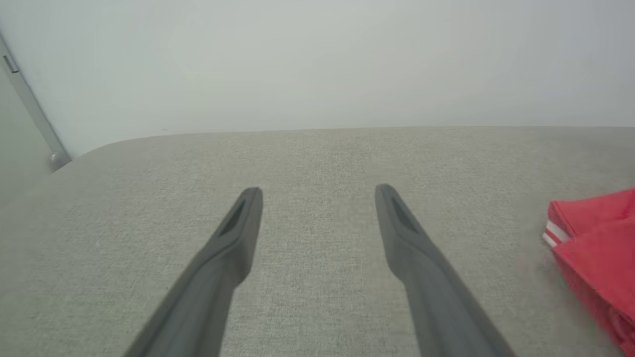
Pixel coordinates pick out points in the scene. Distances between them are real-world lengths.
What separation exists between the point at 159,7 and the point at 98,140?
377mm

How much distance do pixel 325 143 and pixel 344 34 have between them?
26.9cm

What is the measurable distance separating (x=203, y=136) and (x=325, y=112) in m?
0.27

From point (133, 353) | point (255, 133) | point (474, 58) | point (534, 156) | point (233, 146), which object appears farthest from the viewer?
point (474, 58)

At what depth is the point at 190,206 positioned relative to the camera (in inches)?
11.70

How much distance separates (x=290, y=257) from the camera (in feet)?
0.76

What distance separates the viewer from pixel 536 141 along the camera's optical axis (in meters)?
0.37

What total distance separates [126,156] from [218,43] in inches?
11.40

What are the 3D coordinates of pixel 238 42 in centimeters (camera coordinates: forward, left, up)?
(56.3, 15.6, 27.2)

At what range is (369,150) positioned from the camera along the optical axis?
1.230 ft

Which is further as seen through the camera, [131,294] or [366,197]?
[366,197]

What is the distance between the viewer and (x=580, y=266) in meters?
0.17

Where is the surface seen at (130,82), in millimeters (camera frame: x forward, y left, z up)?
(625, 404, 210)

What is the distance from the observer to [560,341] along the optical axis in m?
0.16

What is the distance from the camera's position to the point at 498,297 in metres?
0.19

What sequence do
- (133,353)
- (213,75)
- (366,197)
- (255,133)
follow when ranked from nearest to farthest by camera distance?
1. (133,353)
2. (366,197)
3. (255,133)
4. (213,75)

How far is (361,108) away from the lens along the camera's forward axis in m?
0.62

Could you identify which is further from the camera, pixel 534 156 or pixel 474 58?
pixel 474 58

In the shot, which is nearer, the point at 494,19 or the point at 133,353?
the point at 133,353

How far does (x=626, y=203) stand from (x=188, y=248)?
345 millimetres

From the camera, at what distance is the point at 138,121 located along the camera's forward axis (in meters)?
0.68

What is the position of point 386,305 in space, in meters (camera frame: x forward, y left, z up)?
(0.192, -0.048, -0.088)

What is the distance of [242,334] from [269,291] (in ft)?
0.11
